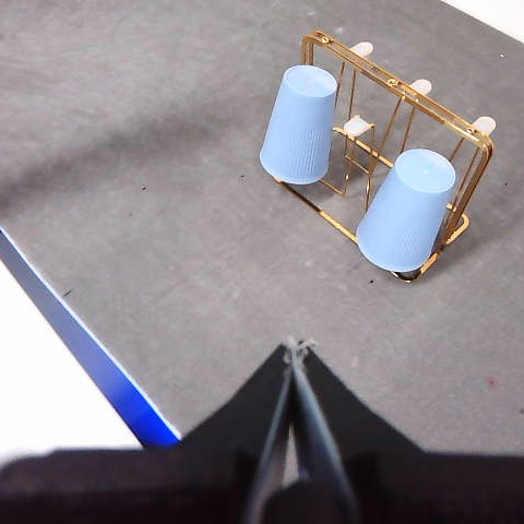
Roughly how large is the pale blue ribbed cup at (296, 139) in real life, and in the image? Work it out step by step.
Real span ≈ 12.2 cm
Endpoints: (291, 182), (305, 66)
Span in the image = sqrt((305 - 291)^2 + (182 - 66)^2) = 117 px
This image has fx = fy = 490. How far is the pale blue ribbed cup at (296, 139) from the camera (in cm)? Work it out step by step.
Distance = focal length * real span / span in the image = 490 * 12.2 / 117 = 51.1 cm
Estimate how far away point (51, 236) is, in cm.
55.2
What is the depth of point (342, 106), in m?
0.692
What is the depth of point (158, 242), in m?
0.557
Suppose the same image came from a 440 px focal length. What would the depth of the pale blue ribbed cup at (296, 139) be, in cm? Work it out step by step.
Distance = focal length * real span / span in the image = 440 * 12.2 / 117 = 45.9 cm
